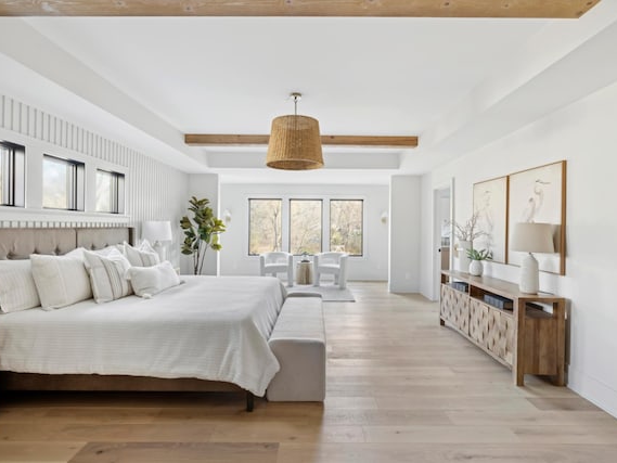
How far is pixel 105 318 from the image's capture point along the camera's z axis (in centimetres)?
260

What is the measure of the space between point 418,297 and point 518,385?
12.1 ft

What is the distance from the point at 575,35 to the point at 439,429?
246 centimetres

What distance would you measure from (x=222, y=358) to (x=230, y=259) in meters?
6.57

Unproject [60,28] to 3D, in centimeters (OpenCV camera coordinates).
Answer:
(-167, -137, 252)

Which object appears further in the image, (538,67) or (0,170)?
(0,170)

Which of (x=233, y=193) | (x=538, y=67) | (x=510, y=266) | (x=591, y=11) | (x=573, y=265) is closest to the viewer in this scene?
(x=591, y=11)

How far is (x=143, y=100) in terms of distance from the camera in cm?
396

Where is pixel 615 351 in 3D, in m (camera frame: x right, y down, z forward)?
(2.12, 0.83, 2.47)

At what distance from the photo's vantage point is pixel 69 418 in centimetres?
250

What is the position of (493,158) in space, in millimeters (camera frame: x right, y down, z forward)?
(2156, -844, 4197)

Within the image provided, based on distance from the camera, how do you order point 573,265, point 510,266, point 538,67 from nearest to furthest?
1. point 538,67
2. point 573,265
3. point 510,266

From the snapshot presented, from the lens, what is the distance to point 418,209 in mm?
7020

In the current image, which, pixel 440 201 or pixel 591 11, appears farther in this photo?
pixel 440 201

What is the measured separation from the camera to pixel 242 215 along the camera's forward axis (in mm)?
8925

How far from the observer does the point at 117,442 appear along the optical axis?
223 cm

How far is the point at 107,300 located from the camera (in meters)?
3.06

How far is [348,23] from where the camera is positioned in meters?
2.39

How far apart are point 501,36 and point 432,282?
458cm

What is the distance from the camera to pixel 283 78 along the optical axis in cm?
330

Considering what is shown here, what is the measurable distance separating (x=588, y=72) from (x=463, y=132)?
1576 millimetres

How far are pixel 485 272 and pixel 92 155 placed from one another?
472 cm
